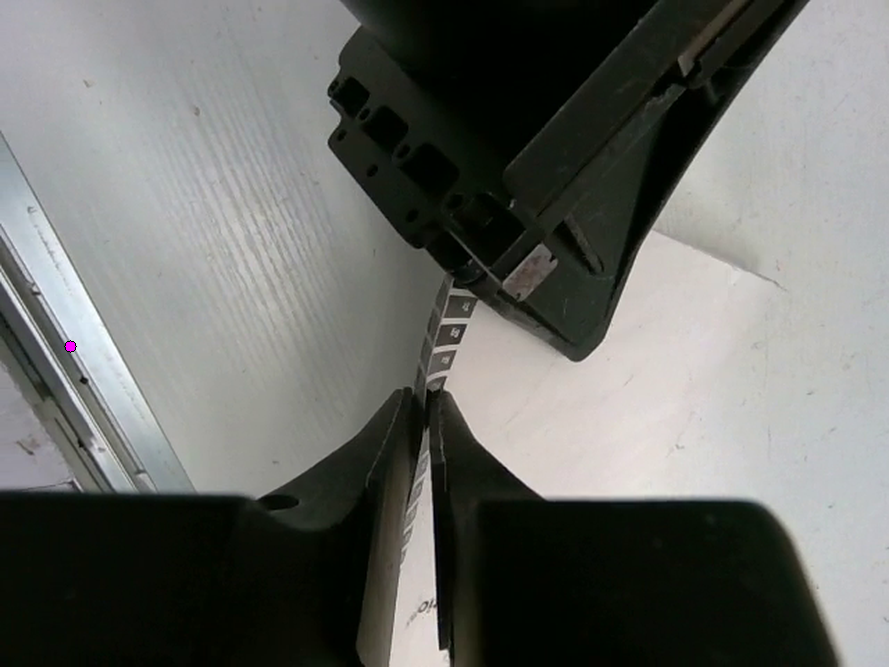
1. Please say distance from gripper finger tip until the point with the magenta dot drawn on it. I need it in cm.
17.3
